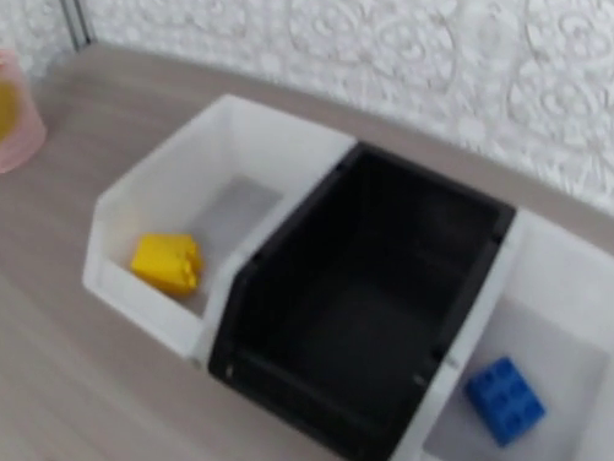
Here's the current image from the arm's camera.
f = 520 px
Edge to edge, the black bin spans 11.7 cm.
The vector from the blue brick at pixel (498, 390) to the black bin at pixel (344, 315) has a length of 11.8 cm.
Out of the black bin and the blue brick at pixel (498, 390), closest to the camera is the blue brick.
